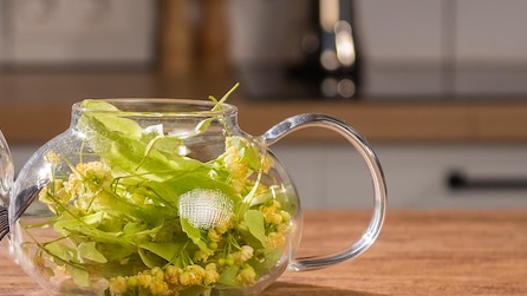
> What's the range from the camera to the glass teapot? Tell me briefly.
From the viewpoint of this photo, the glass teapot is 35.2 inches away.
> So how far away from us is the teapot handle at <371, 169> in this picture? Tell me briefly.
Measured from the camera, the teapot handle at <371, 169> is 37.1 inches away.
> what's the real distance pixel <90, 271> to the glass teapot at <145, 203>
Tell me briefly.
distance from pixel <90, 271> to the glass teapot at <145, 203> is roughly 1.8 inches
